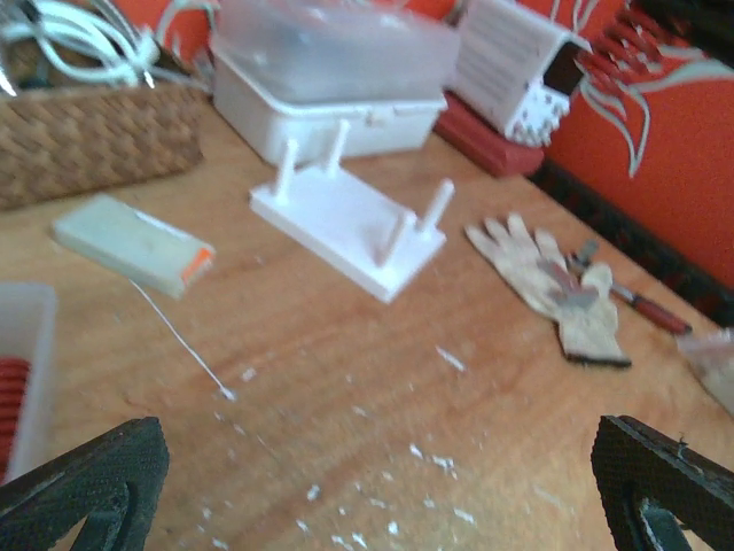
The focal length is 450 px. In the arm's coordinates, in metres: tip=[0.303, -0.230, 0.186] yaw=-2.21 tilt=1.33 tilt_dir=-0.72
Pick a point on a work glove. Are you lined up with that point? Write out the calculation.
Work glove: at (531, 264)
Where the gripper would land if lowered vertically: below the image
Gap right in the image ≈ 0.225 m
Gap up in the image ≈ 0.336 m
Image right, in the arm's axes = (cos(yaw), sin(yaw)) = (cos(-2.21), sin(-2.21)) = (-0.597, -0.803)
Image up, in the arm's axes = (-sin(yaw), cos(yaw)) = (0.803, -0.597)
Move = gap right · image right + gap up · image up = 0.225 · (-0.597, -0.803) + 0.336 · (0.803, -0.597) = (0.135, -0.381) m
Goal = tip + move = (0.303, -0.230) + (0.135, -0.381) = (0.438, -0.611) m
Length of the move = √(0.135² + (-0.381)²) = 0.404 m
Lined up (within 0.02 m)? 0.404 ≥ 0.02, so no
